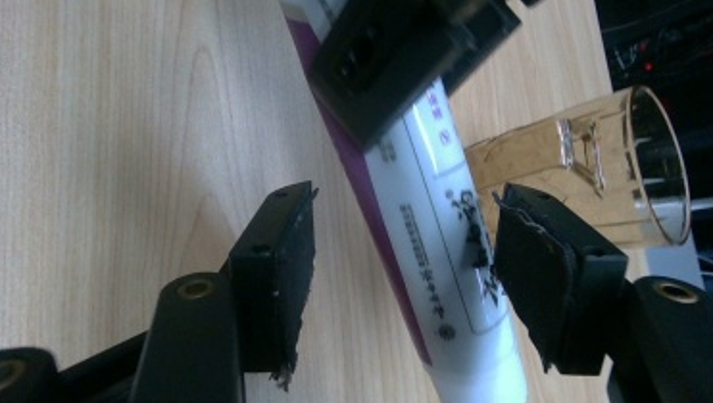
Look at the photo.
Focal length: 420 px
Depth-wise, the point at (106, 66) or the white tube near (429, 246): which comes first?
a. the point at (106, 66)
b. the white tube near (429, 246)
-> b
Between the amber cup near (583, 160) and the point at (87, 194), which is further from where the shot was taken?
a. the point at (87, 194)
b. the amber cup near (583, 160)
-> b
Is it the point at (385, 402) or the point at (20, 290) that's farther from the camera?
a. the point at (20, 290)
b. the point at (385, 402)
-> b
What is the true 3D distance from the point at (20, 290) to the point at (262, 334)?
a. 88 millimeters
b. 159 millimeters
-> a
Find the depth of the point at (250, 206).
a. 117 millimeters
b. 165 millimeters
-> b
